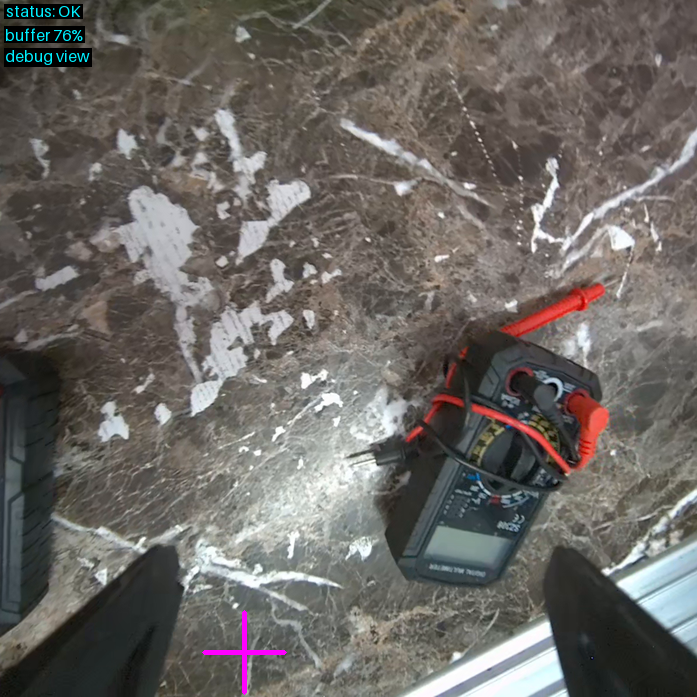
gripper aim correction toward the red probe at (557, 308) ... right by 10 cm, up by 1 cm
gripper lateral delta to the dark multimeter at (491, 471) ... right by 6 cm
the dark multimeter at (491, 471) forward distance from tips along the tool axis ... 7 cm
